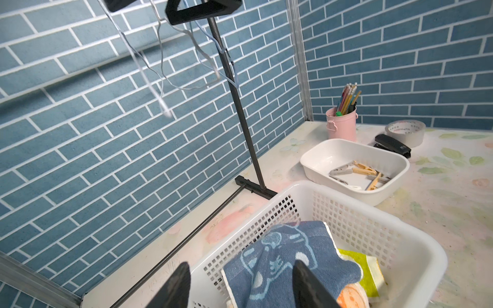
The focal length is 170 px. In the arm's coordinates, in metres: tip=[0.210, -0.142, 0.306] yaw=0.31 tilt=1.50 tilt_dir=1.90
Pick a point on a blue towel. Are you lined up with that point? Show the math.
Blue towel: at (280, 256)
Where the gripper would land if lowered straight down: below the image
Gap right in the image ≈ 0.002 m
Gap up in the image ≈ 0.127 m
Image right, in the arm's axes = (cos(yaw), sin(yaw)) = (cos(0.31), sin(0.31)) = (0.952, 0.305)
Image up, in the arm's axes = (-sin(yaw), cos(yaw)) = (-0.305, 0.952)
Move = gap right × image right + gap up × image up = 0.002 × (0.952, 0.305) + 0.127 × (-0.305, 0.952) = (-0.037, 0.122) m
Goal = tip + move = (0.210, -0.142) + (-0.037, 0.122) = (0.173, -0.020) m
Distance to move = √((-0.037)² + 0.122²) = 0.127 m
Lined up (within 0.02 m)? 0.127 ≥ 0.02, so no
